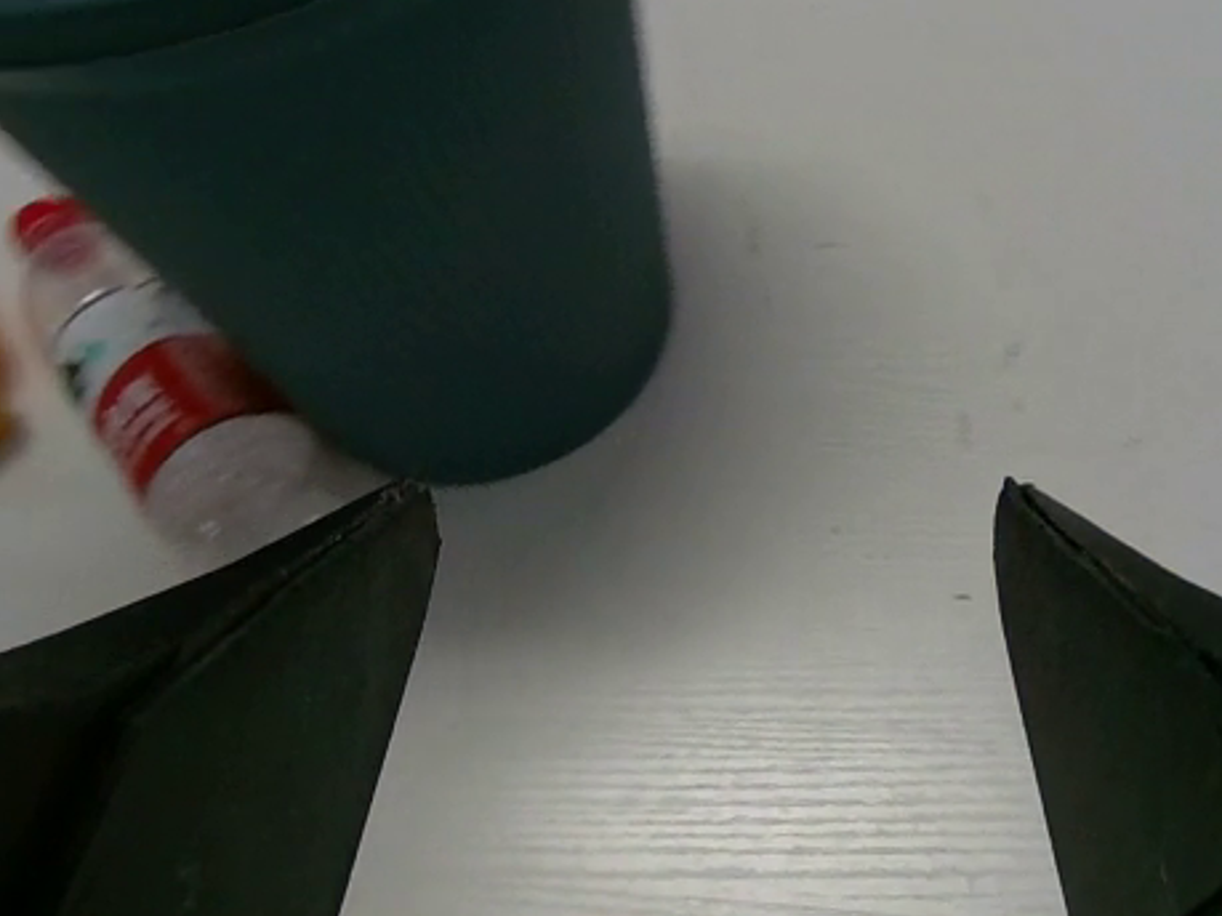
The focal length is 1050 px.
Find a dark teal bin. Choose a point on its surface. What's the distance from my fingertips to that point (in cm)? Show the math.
Where the fingertips would meet: pixel (712, 507), depth ≈ 14.9 cm
Dark teal bin: pixel (363, 123), depth ≈ 23.1 cm
Ahead = object depth - fingertip depth = 23.1 - 14.9 = 8.2 cm
Right of the fingertips ≈ -8.1 cm
Down from the fingertips ≈ -7.6 cm
Total distance = √(ahead² + right² + down²) = √(8.2² + (-8.1)² + (-7.6)²) = 13.8 cm
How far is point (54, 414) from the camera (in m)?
0.452
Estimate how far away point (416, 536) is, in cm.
14.3
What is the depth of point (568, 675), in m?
0.366
